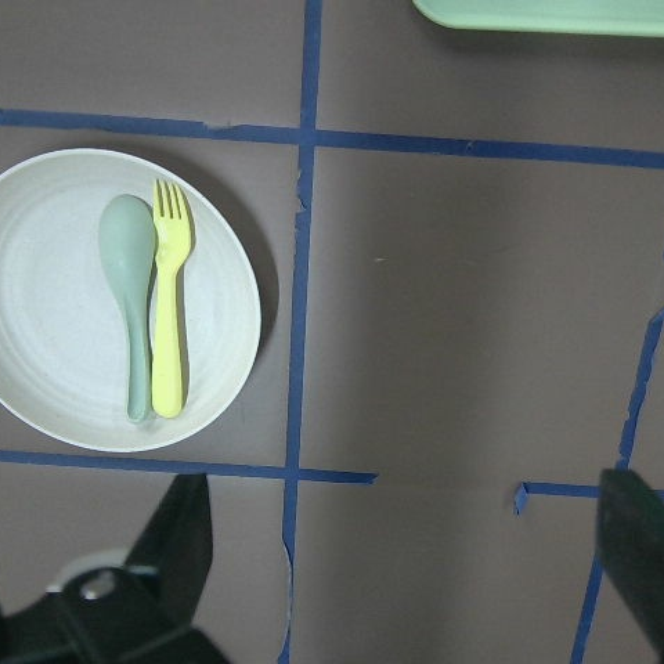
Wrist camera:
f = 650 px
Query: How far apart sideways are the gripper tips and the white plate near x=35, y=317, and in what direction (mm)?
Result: Left: 233 millimeters.
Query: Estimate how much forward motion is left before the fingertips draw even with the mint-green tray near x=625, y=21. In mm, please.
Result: 255 millimeters.
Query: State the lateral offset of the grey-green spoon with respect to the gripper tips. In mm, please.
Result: Left: 160 millimeters.
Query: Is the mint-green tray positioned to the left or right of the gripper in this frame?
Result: Right.
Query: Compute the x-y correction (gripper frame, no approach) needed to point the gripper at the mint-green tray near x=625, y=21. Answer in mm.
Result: Right: 138 millimeters, up: 168 millimeters.
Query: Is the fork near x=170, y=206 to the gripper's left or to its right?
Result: Left.
